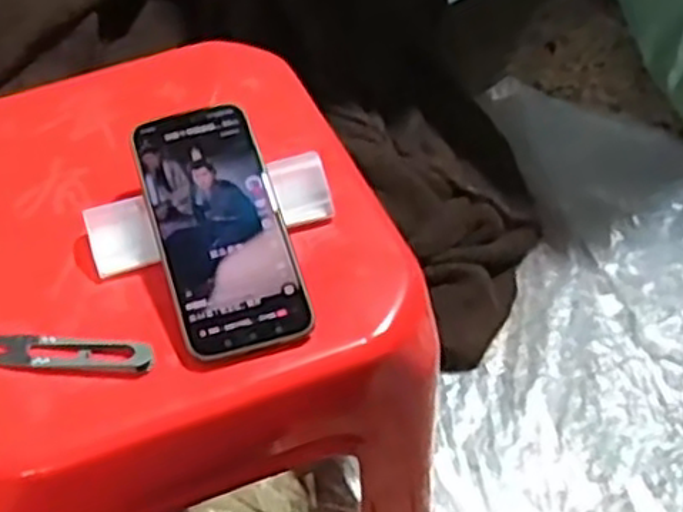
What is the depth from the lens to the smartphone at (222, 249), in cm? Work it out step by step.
Edge pixels: (185, 112), (254, 353)
True size across the line of sight ≈ 14.9 cm
Size in pixels = √((254 − 185)² + (353 − 112)²) = 251 px
Focal length ≈ 880 px
Distance from the camera = focal length × true size / size in pixels = 880 × 14.9 / 251 = 52.2 cm
